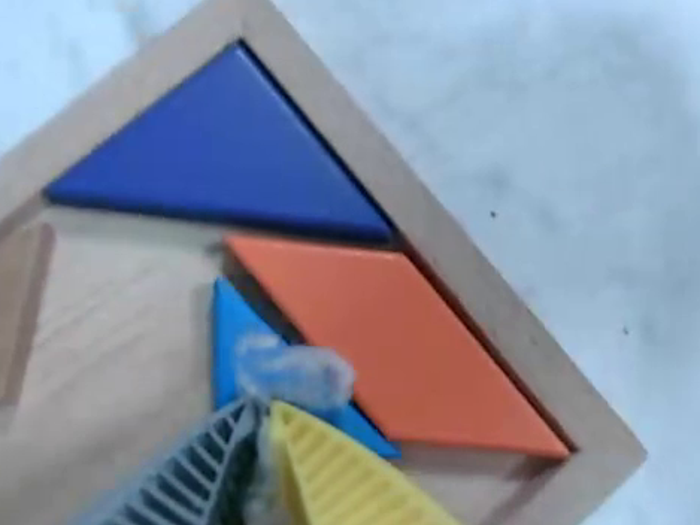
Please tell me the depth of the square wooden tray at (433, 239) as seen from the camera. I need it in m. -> 0.131 m.
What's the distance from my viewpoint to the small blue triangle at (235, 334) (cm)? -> 12.7 cm.
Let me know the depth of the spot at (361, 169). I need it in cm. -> 13.2 cm.
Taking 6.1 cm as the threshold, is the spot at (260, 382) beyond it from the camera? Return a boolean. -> True
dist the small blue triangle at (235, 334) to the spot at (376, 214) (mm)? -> 36 mm.
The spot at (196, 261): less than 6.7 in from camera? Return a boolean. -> True
